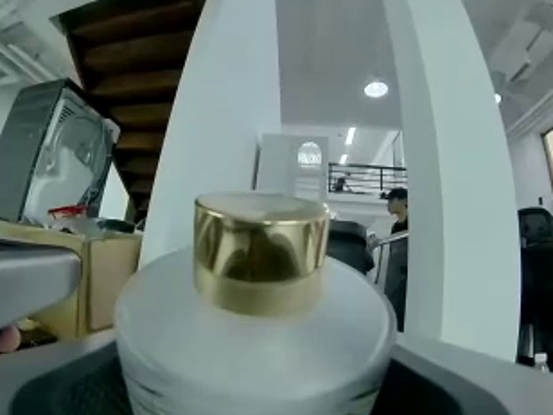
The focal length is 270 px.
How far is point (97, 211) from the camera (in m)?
1.58
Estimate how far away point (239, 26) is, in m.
1.41
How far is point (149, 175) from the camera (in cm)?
259.5
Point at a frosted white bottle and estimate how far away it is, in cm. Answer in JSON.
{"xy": [252, 396], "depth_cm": 4.4}
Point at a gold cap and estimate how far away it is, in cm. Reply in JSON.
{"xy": [261, 252], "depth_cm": 5.4}
